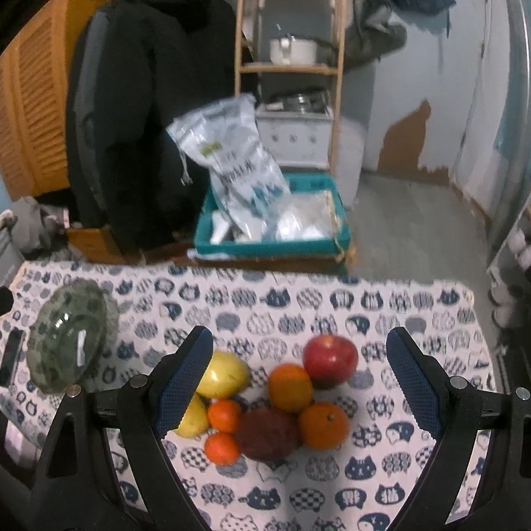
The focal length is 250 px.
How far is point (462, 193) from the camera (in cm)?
144.9
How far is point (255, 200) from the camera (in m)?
0.56
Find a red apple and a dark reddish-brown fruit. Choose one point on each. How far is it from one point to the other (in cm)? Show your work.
Red apple: at (331, 360), depth ~ 28.9 cm
Dark reddish-brown fruit: at (266, 433), depth ~ 22.5 cm
Gap across the image ~ 9.8 cm
Depth gap = 28.9 - 22.5 = 6.4 cm
Distance = sqrt(gap across the image**2 + depth gap**2) = sqrt(9.8**2 + 6.4**2) = 11.7 cm
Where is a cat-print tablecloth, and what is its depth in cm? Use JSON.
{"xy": [393, 310], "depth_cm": 39.8}
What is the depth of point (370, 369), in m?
0.34
